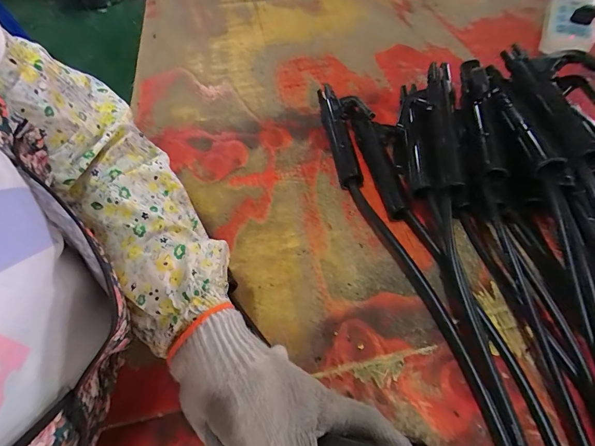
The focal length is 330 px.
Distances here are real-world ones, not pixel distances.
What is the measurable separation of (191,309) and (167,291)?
2.0cm

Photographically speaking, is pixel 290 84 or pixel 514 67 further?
pixel 290 84

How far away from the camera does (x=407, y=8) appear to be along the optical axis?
70.0cm

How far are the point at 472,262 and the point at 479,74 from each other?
0.219 meters

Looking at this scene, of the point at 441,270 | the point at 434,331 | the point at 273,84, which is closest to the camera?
the point at 434,331

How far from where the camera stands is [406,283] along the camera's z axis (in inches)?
13.60

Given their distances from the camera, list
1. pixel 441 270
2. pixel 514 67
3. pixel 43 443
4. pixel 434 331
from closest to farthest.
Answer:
pixel 43 443, pixel 434 331, pixel 441 270, pixel 514 67

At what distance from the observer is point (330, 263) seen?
1.196 feet

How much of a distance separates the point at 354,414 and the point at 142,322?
152mm

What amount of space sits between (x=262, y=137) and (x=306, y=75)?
167mm

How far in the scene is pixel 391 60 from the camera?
590 millimetres

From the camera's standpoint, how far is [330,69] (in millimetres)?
584

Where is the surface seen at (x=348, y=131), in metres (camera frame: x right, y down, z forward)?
(0.071, -0.128, 0.456)

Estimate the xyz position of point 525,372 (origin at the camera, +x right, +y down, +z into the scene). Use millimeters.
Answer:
(207, 135, 297)

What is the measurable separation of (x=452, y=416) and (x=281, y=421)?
18.7 centimetres

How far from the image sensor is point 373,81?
563mm

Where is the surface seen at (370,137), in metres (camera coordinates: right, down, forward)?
(0.098, -0.115, 0.440)

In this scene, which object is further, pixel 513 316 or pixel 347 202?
pixel 347 202

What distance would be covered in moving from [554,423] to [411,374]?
11.8 cm

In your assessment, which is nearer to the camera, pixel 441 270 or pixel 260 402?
pixel 260 402

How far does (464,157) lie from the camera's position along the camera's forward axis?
0.368 metres

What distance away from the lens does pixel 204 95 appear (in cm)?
54.0

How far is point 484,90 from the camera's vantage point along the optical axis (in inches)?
14.78
